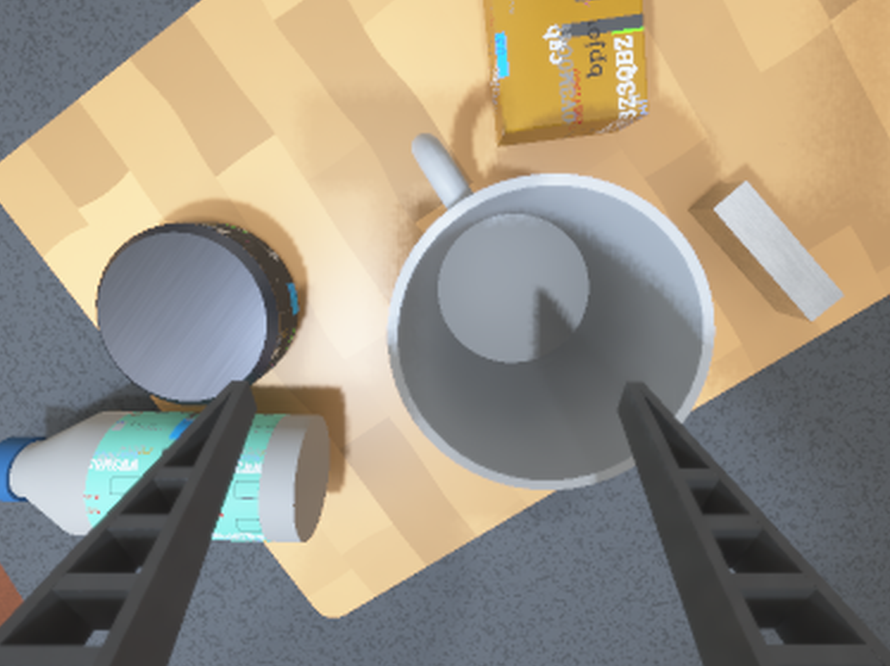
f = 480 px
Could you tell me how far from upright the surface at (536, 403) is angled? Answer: 4 degrees
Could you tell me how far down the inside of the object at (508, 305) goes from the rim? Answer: 10 centimetres
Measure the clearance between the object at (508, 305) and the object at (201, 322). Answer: 7 centimetres
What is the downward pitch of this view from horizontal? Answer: 76 degrees
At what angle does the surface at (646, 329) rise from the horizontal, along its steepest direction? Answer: 86 degrees
